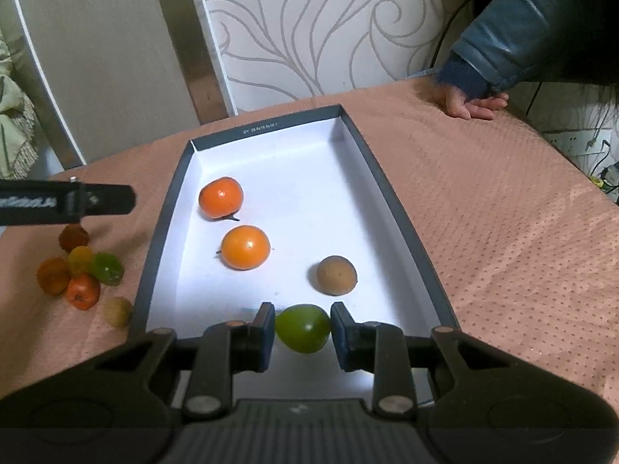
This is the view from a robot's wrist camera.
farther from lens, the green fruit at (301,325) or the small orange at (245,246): small orange
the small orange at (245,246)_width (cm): 3.5
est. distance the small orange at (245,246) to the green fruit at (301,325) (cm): 9.9
